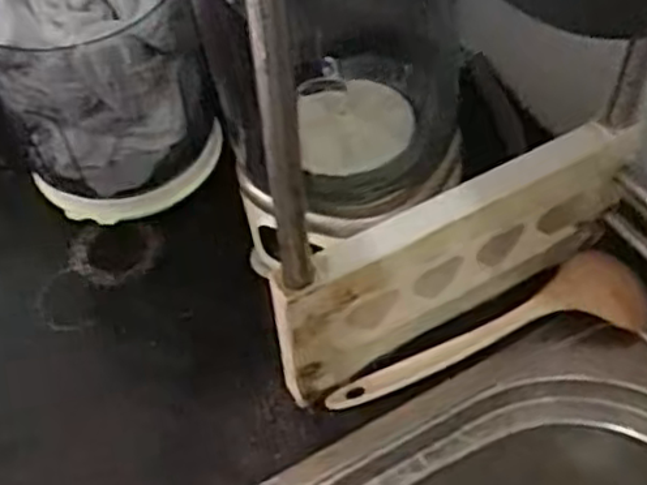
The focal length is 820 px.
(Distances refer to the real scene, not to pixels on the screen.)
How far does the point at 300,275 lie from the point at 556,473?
0.846 feet

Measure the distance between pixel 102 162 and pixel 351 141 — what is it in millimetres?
173

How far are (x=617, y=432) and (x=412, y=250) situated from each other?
0.609 feet

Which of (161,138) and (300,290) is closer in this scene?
(300,290)

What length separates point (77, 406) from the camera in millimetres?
1029

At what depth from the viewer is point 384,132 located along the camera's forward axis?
50.2 centimetres

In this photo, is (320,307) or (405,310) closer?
(320,307)

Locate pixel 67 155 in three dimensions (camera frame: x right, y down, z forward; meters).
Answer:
(-0.171, -0.058, 0.551)

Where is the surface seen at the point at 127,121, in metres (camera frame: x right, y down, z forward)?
(-0.127, -0.078, 0.533)

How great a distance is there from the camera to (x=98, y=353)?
1050 mm

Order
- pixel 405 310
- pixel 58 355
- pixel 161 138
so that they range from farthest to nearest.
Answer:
1. pixel 58 355
2. pixel 161 138
3. pixel 405 310

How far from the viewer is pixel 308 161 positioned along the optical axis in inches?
19.29

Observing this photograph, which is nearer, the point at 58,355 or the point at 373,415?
the point at 373,415

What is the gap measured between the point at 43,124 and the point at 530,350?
1.132ft

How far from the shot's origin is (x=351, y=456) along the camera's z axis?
0.497m

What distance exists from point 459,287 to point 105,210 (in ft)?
0.842

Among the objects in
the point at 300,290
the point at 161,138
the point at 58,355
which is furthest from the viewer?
the point at 58,355

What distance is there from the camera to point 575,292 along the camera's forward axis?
0.530 m

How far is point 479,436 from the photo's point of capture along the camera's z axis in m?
0.517

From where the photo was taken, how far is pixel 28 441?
1.062 meters

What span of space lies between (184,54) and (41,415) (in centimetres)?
64.9

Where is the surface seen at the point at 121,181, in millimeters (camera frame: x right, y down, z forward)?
(-141, -43, 578)

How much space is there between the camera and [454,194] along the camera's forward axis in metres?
0.463
